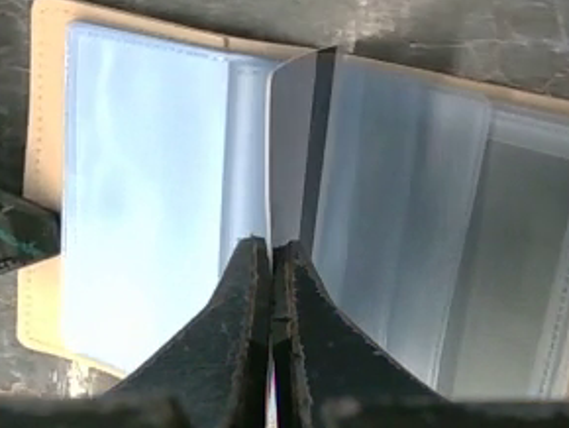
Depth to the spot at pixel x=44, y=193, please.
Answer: 21.8 cm.
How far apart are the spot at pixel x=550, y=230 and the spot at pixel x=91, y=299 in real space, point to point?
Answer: 12.3 cm.
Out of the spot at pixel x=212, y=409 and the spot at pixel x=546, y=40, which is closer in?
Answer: The spot at pixel x=212, y=409.
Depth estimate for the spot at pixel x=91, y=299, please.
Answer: 21.5 cm.
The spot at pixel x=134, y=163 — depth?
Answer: 19.6 cm.
